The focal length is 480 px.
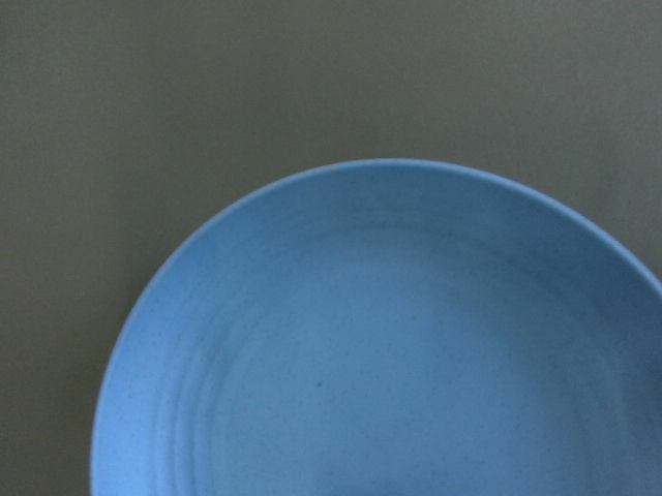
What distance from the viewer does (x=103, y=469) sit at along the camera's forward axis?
0.182m

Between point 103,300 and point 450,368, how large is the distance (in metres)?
0.160

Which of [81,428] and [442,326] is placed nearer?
[442,326]

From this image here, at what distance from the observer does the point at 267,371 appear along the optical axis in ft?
0.652

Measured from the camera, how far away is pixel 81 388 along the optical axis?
0.224 metres

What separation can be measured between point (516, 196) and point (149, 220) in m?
0.160

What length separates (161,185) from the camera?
0.223 m

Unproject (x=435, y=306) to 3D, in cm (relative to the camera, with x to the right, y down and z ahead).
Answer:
(4.0, 2.3, 18.6)

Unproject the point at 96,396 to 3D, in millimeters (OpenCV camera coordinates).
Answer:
(-109, 70, 221)

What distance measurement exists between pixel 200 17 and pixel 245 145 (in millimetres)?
69

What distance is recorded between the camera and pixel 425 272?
18.7 cm

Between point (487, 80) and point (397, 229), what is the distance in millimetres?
72

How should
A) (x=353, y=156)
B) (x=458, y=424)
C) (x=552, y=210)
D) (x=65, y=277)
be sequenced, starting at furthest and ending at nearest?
(x=65, y=277) → (x=353, y=156) → (x=458, y=424) → (x=552, y=210)

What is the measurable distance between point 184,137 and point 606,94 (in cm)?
17.8

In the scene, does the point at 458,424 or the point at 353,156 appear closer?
the point at 458,424

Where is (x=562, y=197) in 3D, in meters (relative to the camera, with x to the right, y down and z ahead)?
(0.087, -0.019, 0.182)

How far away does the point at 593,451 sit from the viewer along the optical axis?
0.168m

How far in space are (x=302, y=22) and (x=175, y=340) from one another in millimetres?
148

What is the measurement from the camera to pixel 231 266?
0.189 meters

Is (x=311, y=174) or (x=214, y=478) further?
(x=214, y=478)

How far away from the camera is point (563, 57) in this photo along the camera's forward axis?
0.186 m

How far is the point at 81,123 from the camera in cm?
23.7

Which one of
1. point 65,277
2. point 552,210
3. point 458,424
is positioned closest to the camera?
point 552,210
